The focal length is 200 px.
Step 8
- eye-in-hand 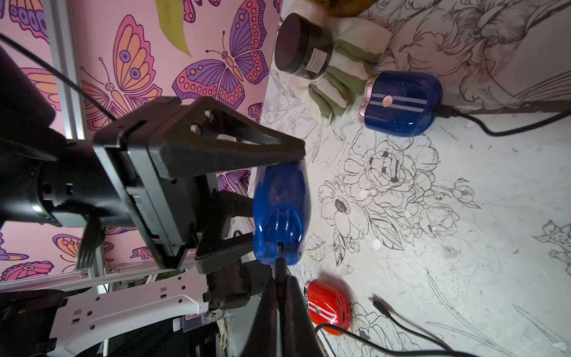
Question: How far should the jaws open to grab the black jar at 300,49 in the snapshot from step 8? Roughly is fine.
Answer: Approx. 0.08 meters.

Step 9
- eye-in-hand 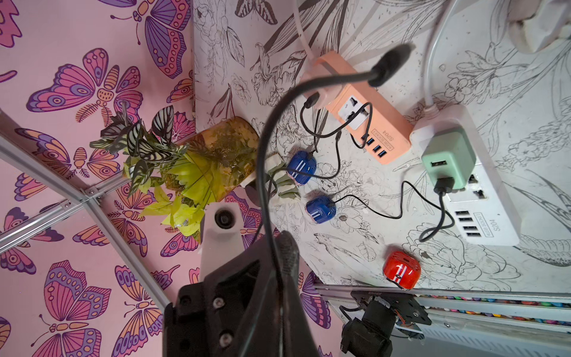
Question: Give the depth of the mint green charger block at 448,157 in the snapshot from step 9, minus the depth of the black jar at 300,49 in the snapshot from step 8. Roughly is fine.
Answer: -0.09 meters.

